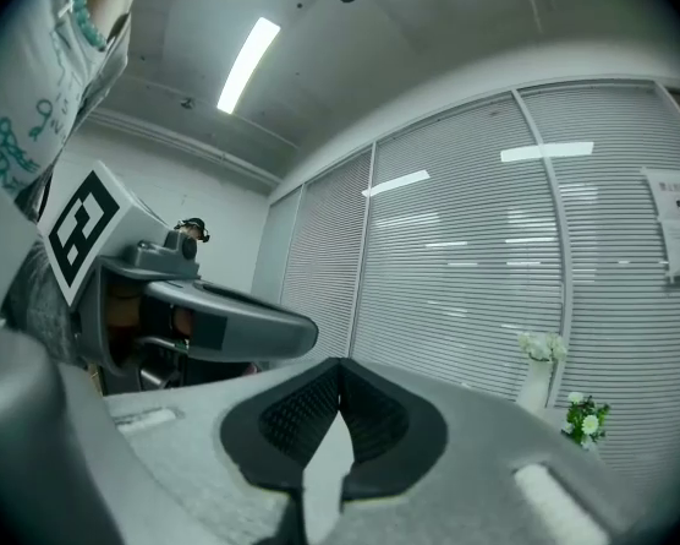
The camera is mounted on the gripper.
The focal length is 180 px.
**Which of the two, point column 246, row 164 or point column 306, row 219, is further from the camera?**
Point column 246, row 164 is more distant.

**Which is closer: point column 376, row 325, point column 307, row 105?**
The nearer one is point column 376, row 325.

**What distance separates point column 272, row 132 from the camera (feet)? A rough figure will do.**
Maybe 7 ft.

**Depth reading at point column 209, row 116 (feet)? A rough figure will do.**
Somewhere near 7 ft.

